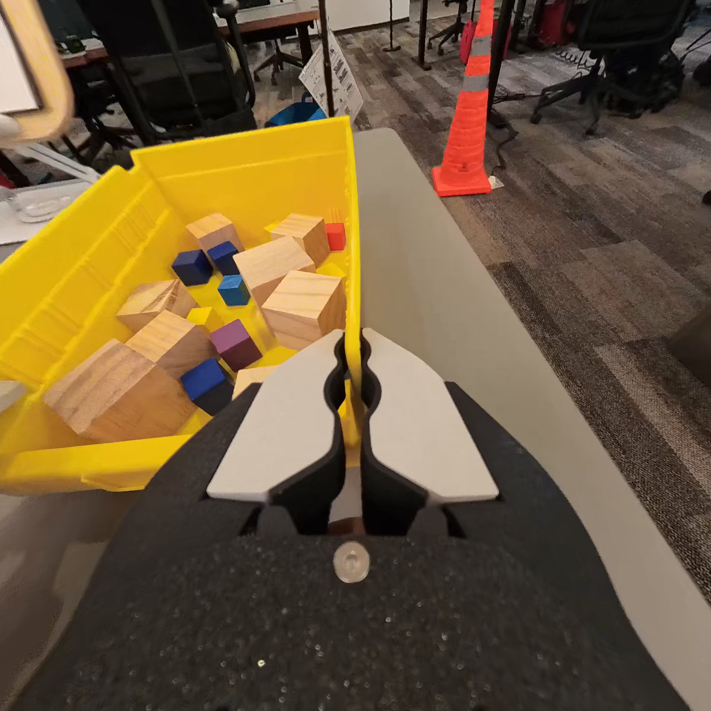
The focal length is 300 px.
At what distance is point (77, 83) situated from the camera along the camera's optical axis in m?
1.708

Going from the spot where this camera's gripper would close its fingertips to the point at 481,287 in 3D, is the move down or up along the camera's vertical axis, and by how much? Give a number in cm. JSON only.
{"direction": "up", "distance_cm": 5.3}

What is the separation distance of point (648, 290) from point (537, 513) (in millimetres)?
1550

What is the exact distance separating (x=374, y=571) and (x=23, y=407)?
0.225 meters

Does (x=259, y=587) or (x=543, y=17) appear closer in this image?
(x=259, y=587)

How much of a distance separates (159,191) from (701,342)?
1361 mm

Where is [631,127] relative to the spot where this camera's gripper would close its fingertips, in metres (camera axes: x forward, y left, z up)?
(1.794, -1.794, 1.473)

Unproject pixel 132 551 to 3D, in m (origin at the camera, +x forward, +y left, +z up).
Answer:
(0.054, 0.040, -0.035)

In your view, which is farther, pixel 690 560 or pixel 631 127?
pixel 631 127

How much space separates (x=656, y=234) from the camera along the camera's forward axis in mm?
1310

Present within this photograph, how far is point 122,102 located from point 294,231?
2639 millimetres

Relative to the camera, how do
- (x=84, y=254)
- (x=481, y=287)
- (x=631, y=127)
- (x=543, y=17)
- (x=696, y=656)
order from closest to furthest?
1. (x=696, y=656)
2. (x=84, y=254)
3. (x=481, y=287)
4. (x=631, y=127)
5. (x=543, y=17)

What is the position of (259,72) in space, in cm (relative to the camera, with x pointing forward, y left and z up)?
(369.1, 119.4, 349.9)

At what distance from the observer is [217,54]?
1.269m

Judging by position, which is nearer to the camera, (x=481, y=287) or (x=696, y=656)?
(x=696, y=656)

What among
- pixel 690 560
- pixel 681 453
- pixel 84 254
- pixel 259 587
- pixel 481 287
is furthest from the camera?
pixel 681 453

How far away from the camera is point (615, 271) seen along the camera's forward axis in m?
1.212

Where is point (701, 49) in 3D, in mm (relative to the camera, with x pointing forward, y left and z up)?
(2588, -3002, 2658)

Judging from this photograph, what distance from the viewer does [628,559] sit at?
0.153 m

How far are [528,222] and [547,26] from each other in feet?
11.287

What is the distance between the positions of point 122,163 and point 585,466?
10.761 feet

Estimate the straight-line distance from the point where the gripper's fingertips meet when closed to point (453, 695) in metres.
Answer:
0.119

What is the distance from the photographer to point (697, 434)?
822 millimetres

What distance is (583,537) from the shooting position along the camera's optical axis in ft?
0.186

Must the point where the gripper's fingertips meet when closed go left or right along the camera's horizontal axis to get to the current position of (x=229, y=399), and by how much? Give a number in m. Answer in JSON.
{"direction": "left", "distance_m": 0.087}

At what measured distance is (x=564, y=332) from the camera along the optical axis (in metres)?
1.061

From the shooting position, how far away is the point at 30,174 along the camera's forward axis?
248.1cm
